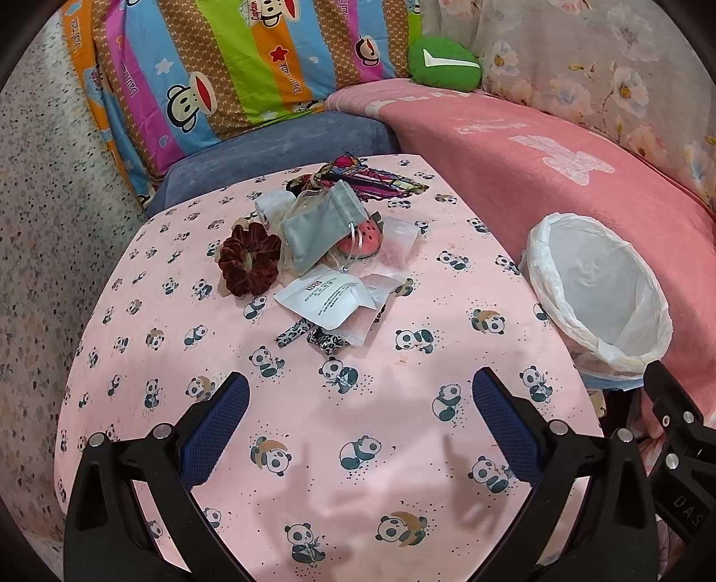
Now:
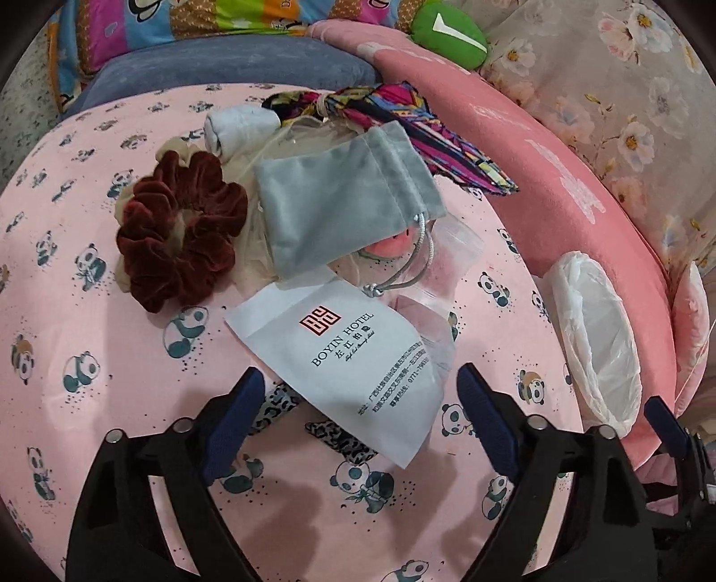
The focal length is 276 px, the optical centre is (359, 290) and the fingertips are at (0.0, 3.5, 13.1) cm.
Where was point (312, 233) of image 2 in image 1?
[309, 248]
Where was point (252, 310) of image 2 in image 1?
[286, 290]
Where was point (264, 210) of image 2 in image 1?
[289, 244]
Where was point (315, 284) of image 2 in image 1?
[318, 274]
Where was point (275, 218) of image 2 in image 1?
[294, 247]
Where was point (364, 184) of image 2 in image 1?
[327, 217]
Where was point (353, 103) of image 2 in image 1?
[324, 176]
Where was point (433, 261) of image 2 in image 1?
[385, 249]
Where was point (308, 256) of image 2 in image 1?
[308, 260]
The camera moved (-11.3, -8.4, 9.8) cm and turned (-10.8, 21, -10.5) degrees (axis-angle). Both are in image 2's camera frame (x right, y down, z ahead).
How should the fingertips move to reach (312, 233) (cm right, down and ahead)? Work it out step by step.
Match in image 1: (309, 248)
Lens distortion: small
With the camera's turn undone = (309, 248) rotated by (10.8, -21, 10.5) degrees = (202, 160)
Shift in x = 202 - 312 = -110 px
Pixels from centre = 202 - 359 = -157 px
Depth = (focal length × move right - pixels from centre × move ahead) / shift = (276 × (-11.3) - (-157) × 9.8) / (-110) = (-3118.8 - (-1538.6)) / (-110) = -1580.2 / (-110) = 14.4 cm
Right of the camera = (x - centre x) × depth / focal length = (312 - 359) × 14.4 / 276 = -2.5 cm
Down from the camera = (y - centre y) × depth / focal length = (233 - 290) × 14.4 / 276 = -3.0 cm
From the fingertips = (right, down, depth) - fingertips = (-2.5, -3.0, 14.4) - (0.0, 3.5, 13.1) = (-2.5, -6.5, 1.3) cm
Between the fingers? no
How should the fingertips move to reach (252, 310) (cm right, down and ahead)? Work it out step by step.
Match in image 1: (286, 290)
Lens distortion: small
With the camera's turn undone = (286, 290) rotated by (10.8, -21, 10.5) degrees = (163, 205)
Shift in y = 205 - 310 = -105 px
Pixels from centre = 205 - 290 = -85 px
Depth = (focal length × move down - pixels from centre × move ahead) / shift = (276 × (-8.4) - (-85) × 9.8) / (-105) = (-2318.4 - (-833)) / (-105) = -1485.4 / (-105) = 14.1 cm
Right of the camera ≈ -5.8 cm
Down from the camera ≈ 1.0 cm
From the fingertips = (right, down, depth) - fingertips = (-5.8, 1.0, 14.1) - (0.0, 3.5, 13.1) = (-5.8, -2.5, 1.0) cm
Between the fingers? no
